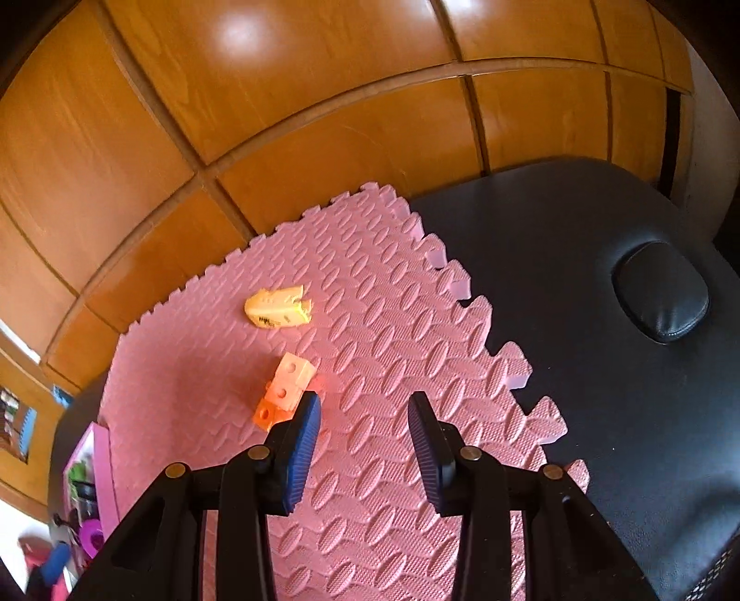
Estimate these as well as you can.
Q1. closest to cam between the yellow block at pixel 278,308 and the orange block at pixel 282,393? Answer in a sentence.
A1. For the yellow block at pixel 278,308 versus the orange block at pixel 282,393, closer to the camera is the orange block.

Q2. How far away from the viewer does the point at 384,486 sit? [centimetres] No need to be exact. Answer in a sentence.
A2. The point at 384,486 lies at roughly 15 cm from the camera.

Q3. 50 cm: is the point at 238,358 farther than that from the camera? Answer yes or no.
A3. no

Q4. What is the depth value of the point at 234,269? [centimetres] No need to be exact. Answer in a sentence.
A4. Relative to the camera, the point at 234,269 sits at a depth of 37 cm.

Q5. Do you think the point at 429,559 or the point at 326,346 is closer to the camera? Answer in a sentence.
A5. Comparing the point at 429,559 and the point at 326,346, the smaller distance from the camera belongs to the point at 429,559.

